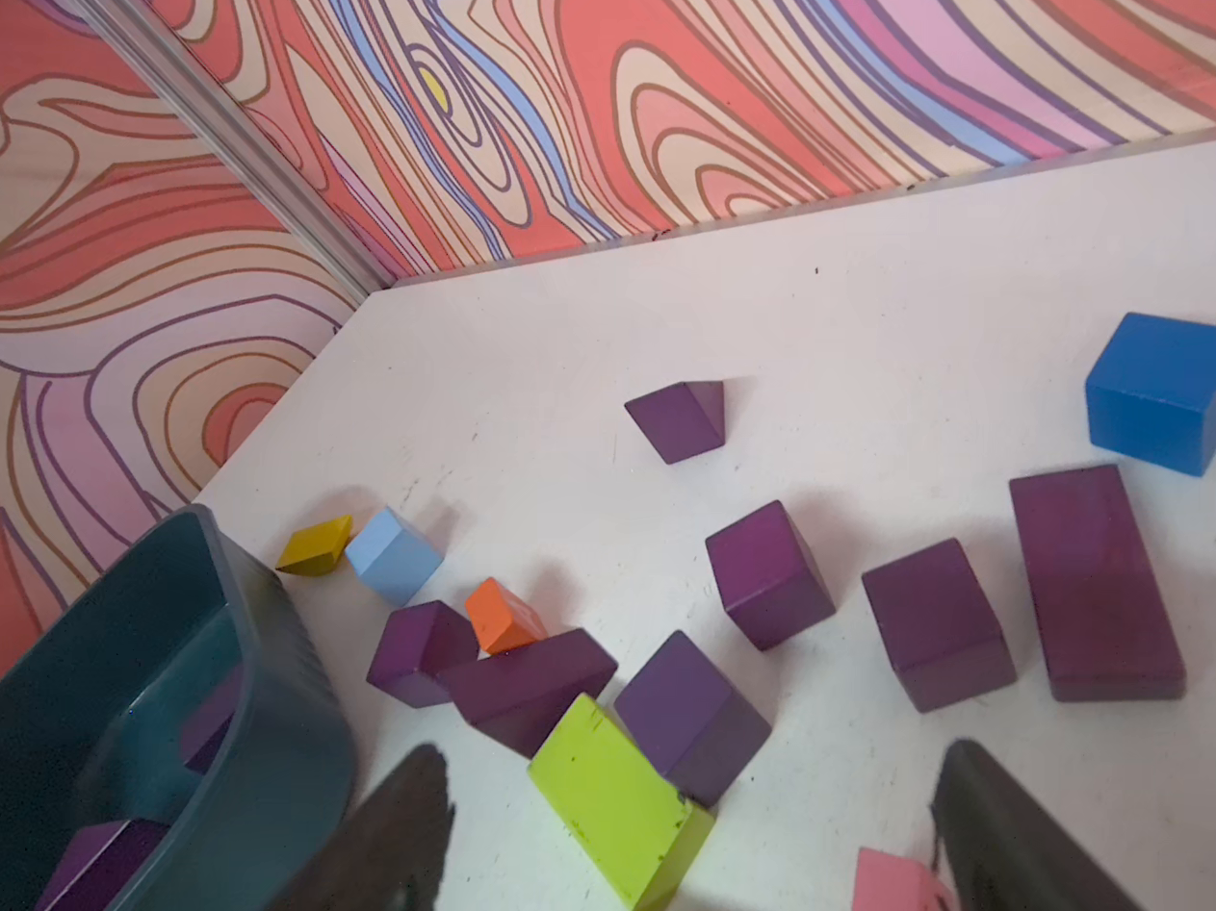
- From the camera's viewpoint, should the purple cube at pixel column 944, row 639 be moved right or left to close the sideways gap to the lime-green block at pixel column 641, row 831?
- left
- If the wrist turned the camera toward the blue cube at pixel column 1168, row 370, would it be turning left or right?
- right
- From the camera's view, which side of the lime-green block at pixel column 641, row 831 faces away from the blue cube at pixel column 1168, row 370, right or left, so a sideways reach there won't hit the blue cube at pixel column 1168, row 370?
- left
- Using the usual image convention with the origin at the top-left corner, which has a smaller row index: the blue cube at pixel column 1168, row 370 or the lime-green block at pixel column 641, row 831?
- the blue cube
